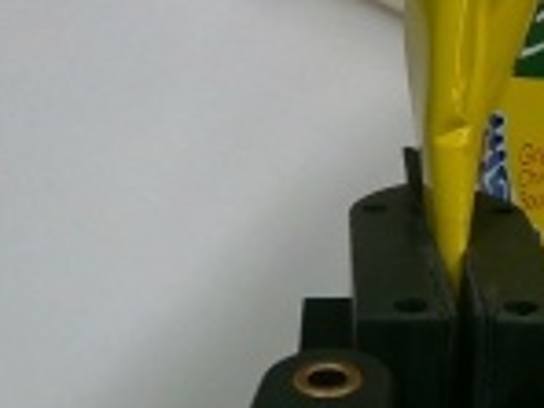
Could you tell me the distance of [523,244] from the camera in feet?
0.316

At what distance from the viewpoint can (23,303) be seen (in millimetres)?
323

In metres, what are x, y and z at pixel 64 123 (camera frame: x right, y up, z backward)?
(-0.093, 0.035, -0.386)

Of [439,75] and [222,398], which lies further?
[222,398]

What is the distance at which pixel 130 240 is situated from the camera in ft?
1.124

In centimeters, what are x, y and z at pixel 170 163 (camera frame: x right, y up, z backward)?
(-4.3, 1.7, -36.9)

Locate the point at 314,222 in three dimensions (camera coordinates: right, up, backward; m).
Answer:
(0.019, -0.008, -0.346)

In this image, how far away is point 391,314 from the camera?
8.3cm

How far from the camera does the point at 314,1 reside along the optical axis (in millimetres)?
442

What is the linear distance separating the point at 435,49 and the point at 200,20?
34.3 cm

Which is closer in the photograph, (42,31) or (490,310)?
(490,310)

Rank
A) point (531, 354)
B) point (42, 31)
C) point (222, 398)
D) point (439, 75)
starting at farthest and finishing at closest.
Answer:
point (42, 31) → point (222, 398) → point (439, 75) → point (531, 354)

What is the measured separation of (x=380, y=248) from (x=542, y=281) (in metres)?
0.020

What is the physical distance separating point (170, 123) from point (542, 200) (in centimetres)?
26.9

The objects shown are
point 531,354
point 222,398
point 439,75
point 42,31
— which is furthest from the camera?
point 42,31

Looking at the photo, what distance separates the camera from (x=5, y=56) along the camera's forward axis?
1.362ft

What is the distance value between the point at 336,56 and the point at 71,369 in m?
0.206

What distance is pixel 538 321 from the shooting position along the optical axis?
79 mm

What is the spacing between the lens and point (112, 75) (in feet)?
1.333

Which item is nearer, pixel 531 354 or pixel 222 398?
pixel 531 354

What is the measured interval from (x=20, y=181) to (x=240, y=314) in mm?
118

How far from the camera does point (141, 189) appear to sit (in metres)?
0.360
